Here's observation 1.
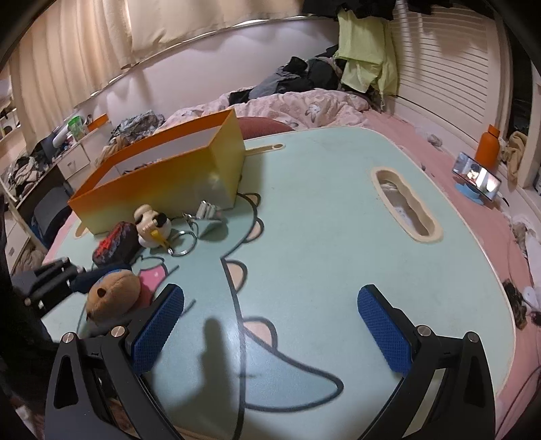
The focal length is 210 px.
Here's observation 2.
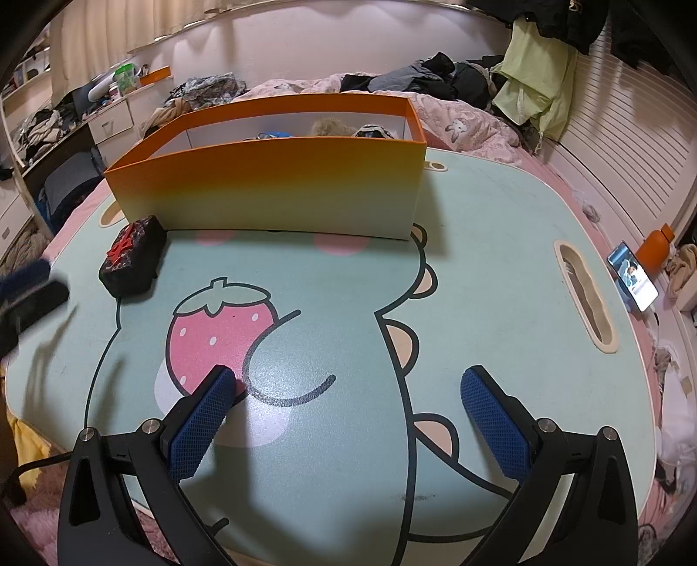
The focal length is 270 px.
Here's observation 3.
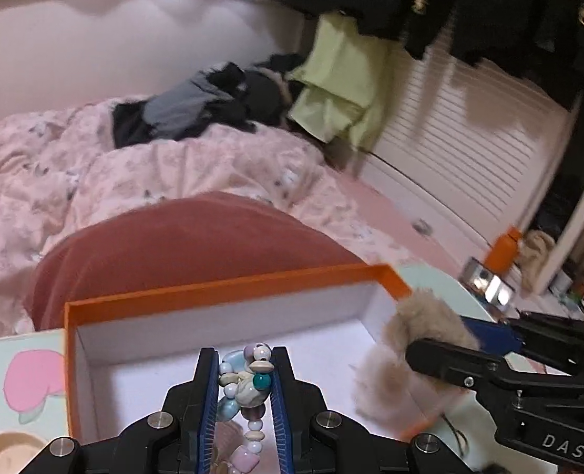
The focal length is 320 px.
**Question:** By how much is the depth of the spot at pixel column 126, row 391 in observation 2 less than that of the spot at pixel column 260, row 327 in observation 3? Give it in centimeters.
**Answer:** 13.2 cm

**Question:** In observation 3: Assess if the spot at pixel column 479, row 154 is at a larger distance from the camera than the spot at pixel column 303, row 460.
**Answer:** yep

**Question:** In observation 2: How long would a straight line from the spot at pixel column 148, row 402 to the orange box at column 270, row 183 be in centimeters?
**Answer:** 13.5 cm

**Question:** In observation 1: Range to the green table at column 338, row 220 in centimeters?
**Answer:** 16.0 cm

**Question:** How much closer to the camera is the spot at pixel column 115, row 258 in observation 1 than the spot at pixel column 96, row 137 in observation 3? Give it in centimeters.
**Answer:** 53.8 cm

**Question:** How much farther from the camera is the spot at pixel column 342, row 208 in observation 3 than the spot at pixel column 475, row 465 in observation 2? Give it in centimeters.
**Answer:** 60.3 cm

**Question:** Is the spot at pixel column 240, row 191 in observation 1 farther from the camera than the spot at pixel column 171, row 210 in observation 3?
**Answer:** nope

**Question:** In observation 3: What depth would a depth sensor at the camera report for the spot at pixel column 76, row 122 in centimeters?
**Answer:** 72.1 cm

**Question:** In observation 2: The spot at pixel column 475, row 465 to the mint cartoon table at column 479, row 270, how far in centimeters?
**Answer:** 11.1 cm

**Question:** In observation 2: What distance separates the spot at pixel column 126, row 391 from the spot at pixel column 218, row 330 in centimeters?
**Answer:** 6.6 cm

